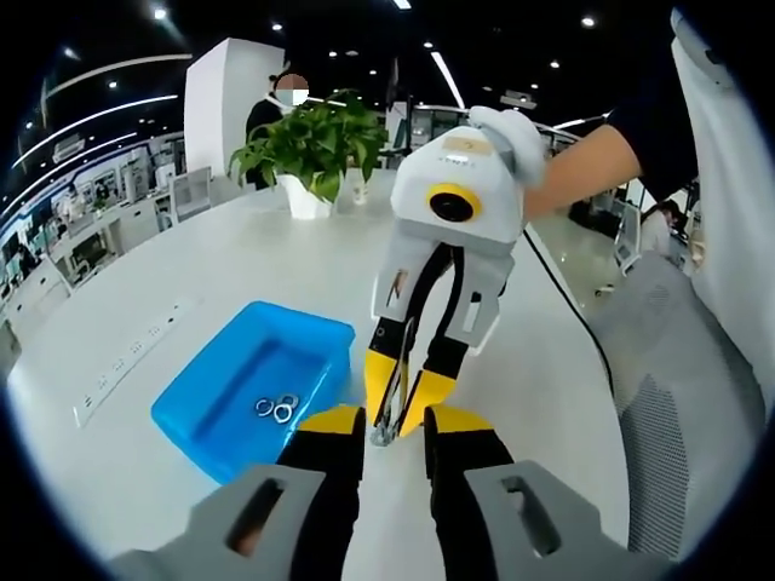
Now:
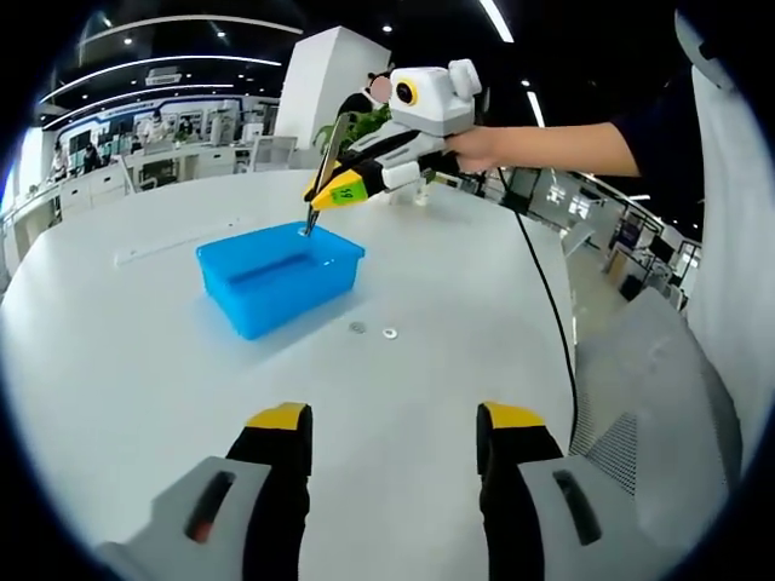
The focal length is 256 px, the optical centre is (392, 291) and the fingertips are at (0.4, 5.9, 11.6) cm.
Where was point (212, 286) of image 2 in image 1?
[184, 446]
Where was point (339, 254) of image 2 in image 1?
[323, 341]
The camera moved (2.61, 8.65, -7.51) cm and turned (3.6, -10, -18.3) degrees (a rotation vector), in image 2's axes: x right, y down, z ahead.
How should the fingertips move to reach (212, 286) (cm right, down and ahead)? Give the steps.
Same point in image 1: (184, 446)
Lens distortion: too large to triangulate
Depth ≈ 20.9 cm
Right of the camera ≈ -17.9 cm
Down from the camera ≈ -0.6 cm
From the fingertips = (right, down, depth) − fingertips = (-17.9, -0.6, 20.9) − (0.4, 5.9, 11.6) = (-18.3, -6.5, 9.3) cm
Would closing now pinch that exact spot? no
